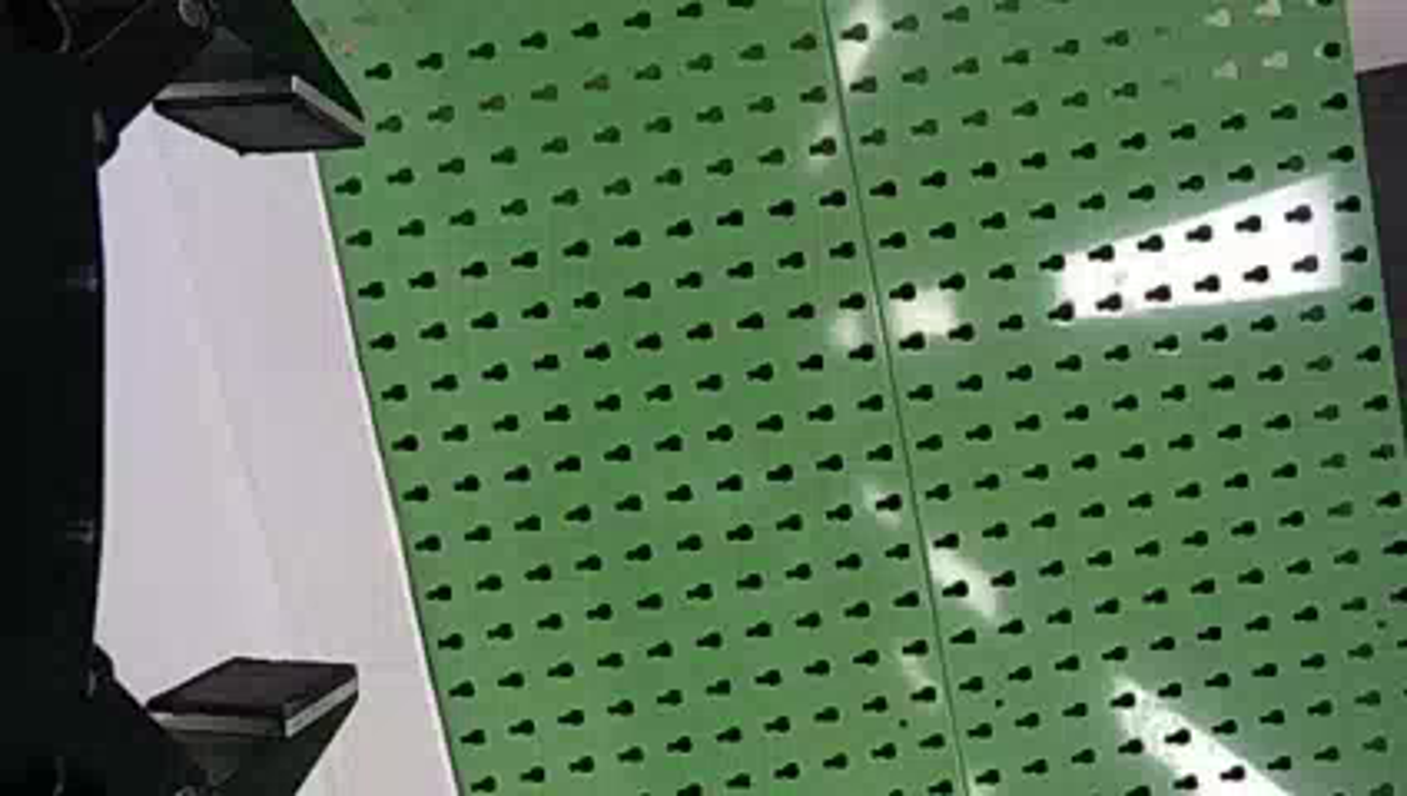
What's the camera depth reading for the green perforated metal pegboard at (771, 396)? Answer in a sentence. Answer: I'd say 0.692 m.
